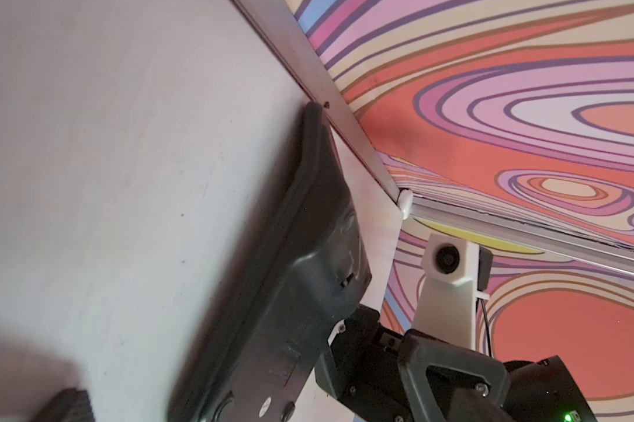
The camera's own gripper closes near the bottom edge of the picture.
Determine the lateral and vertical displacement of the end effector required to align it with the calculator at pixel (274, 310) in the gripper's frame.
0.7 cm to the left, 2.5 cm down

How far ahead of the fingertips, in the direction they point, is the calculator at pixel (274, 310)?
6.1 cm

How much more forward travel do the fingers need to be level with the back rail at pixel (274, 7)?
12.2 cm

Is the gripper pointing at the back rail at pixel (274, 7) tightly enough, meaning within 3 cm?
no

